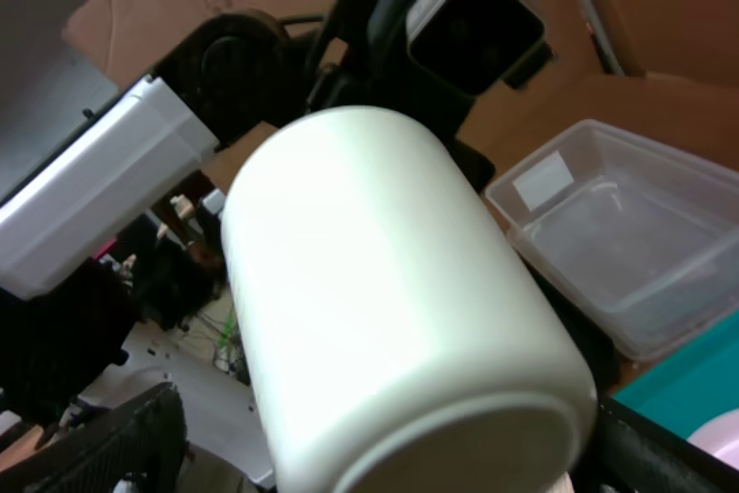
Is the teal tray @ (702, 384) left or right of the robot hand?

Should be right.

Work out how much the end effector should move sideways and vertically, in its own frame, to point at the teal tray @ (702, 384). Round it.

The gripper should go 12 in to the right and 8 in down.

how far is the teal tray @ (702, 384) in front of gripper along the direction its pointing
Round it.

It's 10 in.

